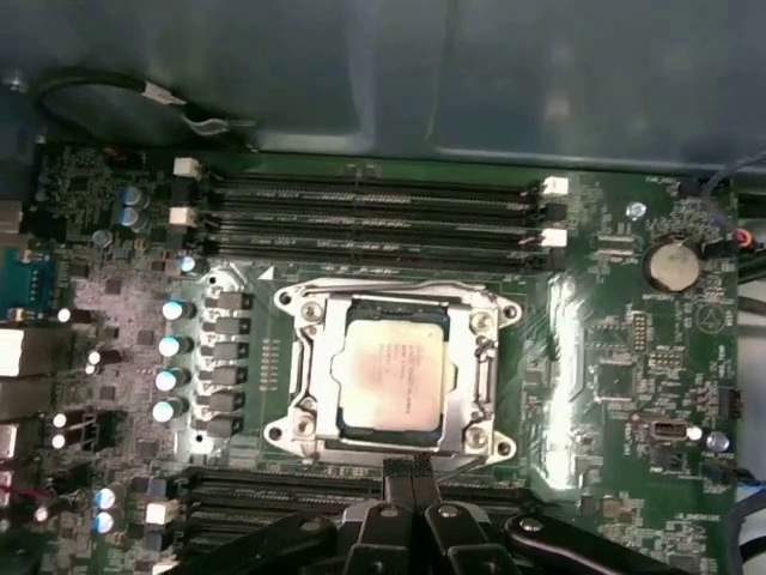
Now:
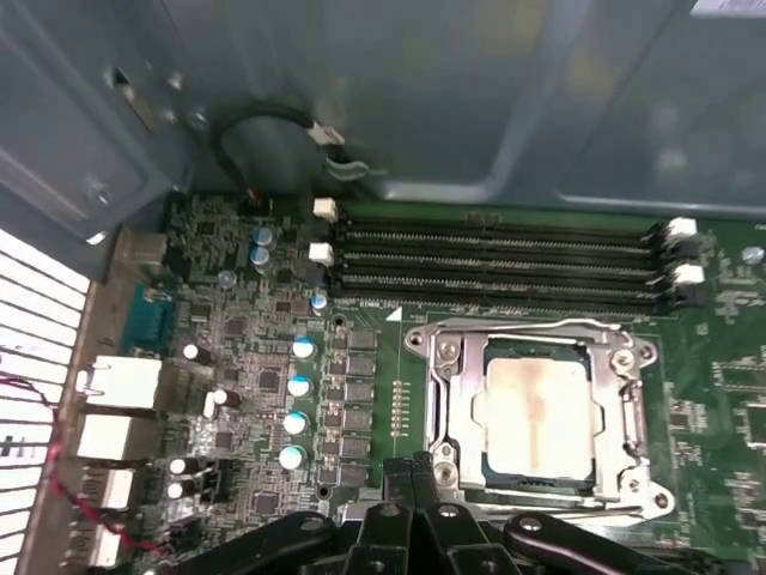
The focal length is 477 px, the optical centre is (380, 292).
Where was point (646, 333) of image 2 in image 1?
[515, 292]
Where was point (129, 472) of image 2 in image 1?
[13, 427]
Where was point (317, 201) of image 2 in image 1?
[177, 161]
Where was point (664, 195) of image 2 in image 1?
[548, 148]
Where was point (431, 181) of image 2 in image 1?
[303, 132]
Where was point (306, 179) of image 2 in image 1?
[173, 132]
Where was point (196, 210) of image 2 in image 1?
[68, 163]
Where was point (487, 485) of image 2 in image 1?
[341, 436]
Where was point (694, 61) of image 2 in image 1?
[512, 34]
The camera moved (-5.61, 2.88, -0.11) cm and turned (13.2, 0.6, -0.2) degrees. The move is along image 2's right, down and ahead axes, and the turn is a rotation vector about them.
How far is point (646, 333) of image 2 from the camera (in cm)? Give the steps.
Match in image 1: (515, 292)
Lens distortion: small
With the camera's turn undone = (515, 292) rotated by (-13.2, -0.6, 0.2) degrees = (513, 404)
Disparity in x = 513 - 646 = -133 px
Pixels from centre = 513 - 380 = 133 px
Depth = (focal length * move right - pixels from centre * move ahead) / disparity = (477 * (-5.61) - 133 * (-0.11)) / (-133) = (-2675.97 - (-14.63)) / (-133) = -2661.34 / (-133) = 20.0 cm
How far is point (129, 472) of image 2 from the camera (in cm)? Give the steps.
Match in image 1: (13, 427)
Lens distortion: small
With the camera's turn undone = (13, 427) rotated by (-13.2, -0.6, 0.2) degrees = (-33, 557)
Disparity in x = -33 - 129 = -162 px
Pixels from centre = -33 - 380 = -413 px
Depth = (focal length * move right - pixels from centre * move ahead) / disparity = (477 * (-5.61) - (-413) * (-0.11)) / (-162) = (-2675.97 - 45.43) / (-162) = -2721.4 / (-162) = 16.8 cm
